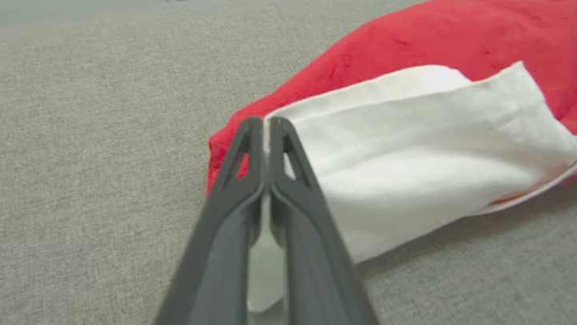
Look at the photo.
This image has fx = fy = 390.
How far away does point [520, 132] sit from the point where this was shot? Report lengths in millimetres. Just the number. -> 155
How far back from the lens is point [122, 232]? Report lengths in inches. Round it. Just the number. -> 7
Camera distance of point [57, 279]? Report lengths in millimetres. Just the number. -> 159
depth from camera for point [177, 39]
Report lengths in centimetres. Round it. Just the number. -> 30
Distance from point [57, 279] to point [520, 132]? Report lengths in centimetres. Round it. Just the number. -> 19
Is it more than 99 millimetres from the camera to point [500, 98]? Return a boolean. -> True
